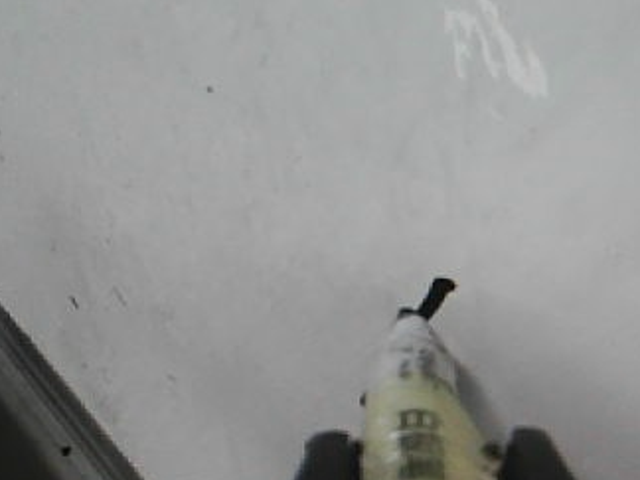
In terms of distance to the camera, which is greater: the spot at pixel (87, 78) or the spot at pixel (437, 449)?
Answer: The spot at pixel (87, 78) is deeper.
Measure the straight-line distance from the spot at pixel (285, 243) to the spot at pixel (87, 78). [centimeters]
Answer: Around 8.5 centimeters, point to point.
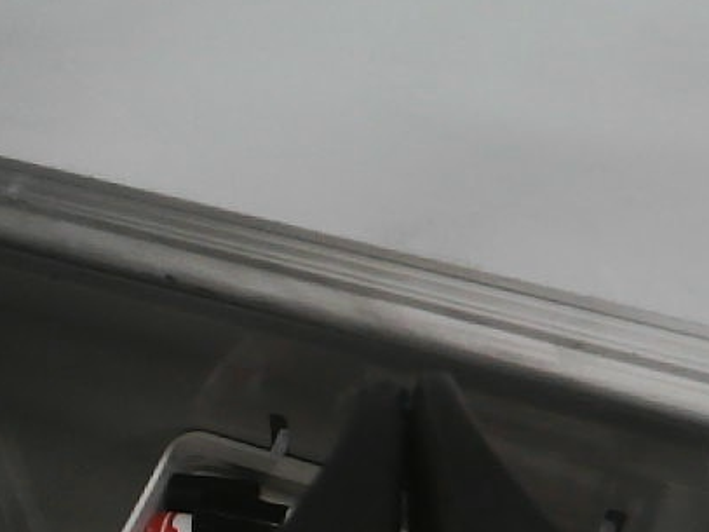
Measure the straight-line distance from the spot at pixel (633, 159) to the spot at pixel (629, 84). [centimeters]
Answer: Around 1.6 centimeters, point to point.
